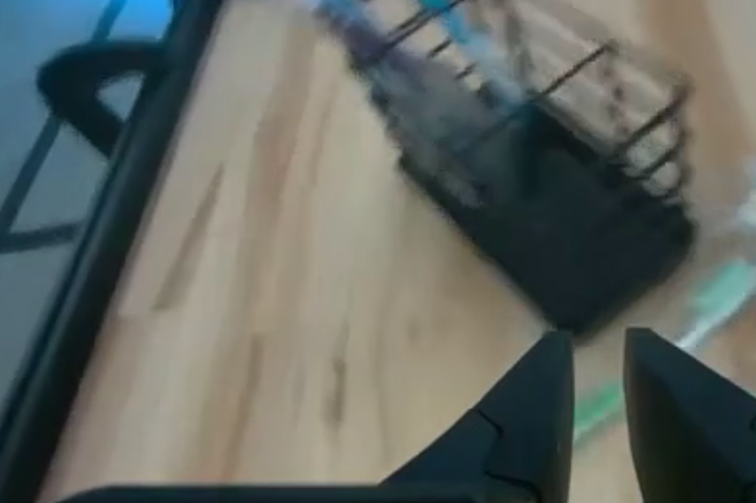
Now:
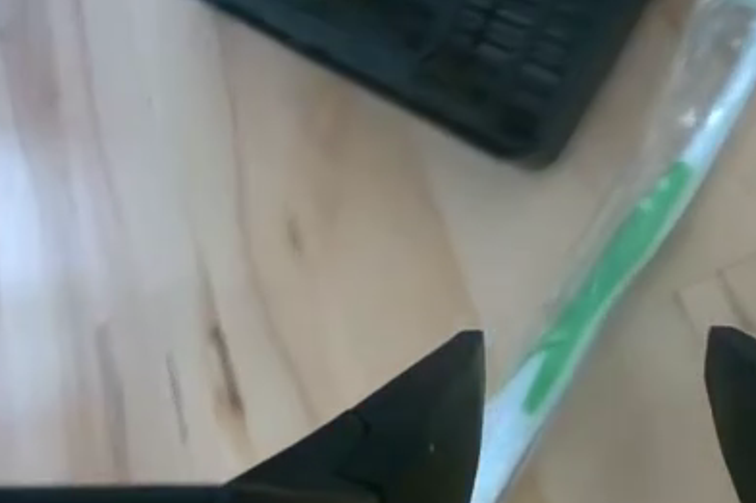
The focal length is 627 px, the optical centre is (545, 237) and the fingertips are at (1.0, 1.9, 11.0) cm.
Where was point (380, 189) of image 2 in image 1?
[476, 324]
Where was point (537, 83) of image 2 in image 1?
[590, 300]
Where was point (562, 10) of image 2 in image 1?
[613, 272]
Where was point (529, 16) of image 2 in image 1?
[597, 268]
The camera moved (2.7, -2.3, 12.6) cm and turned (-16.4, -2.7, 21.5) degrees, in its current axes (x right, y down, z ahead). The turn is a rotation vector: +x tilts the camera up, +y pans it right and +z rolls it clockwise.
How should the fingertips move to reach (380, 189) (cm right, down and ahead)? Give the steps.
Match in image 1: (476, 324)
Lens distortion: small
Without the rotation = (476, 324) rotated by (16.4, 2.7, -21.5) degrees = (508, 161)
Shift in x = 508 - 380 = 128 px
Pixels from centre = 508 - 545 = -37 px
Depth = (focal length · move right - pixels from centre · move ahead) / shift = (627 · 2.7 - (-37) · 12.6) / 128 = (1692.9 - (-466.2)) / 128 = 2159.1 / 128 = 16.9 cm
Right of the camera = (x - centre x) · depth / focal length = (380 - 545) · 16.9 / 627 = -4.4 cm
Down from the camera = (y - centre y) · depth / focal length = (189 - 237) · 16.9 / 627 = -1.3 cm
Offset = (right, down, depth) - fingertips = (-4.4, -1.3, 16.9) - (1.0, 1.9, 11.0) = (-5.4, -3.2, 5.9) cm
Between the fingers? no
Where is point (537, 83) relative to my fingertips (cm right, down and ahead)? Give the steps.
Match in image 1: (590, 300)
Lens distortion: small
Without the rotation = (590, 300) rotated by (16.4, 2.7, -21.5) degrees = (607, 96)
Shift in x = 607 - 537 = 70 px
Pixels from centre = 607 - 545 = 62 px
Depth = (focal length · move right - pixels from centre · move ahead) / shift = (627 · 2.7 - 62 · 12.6) / 70 = (1692.9 - 781.2) / 70 = 911.7 / 70 = 13.0 cm
Right of the camera = (x - centre x) · depth / focal length = (537 - 545) · 13.0 / 627 = -0.2 cm
Down from the camera = (y - centre y) · depth / focal length = (83 - 237) · 13.0 / 627 = -3.2 cm
Offset = (right, down, depth) - fingertips = (-0.2, -3.2, 13.0) - (1.0, 1.9, 11.0) = (-1.2, -5.1, 2.0) cm
Between the fingers? no
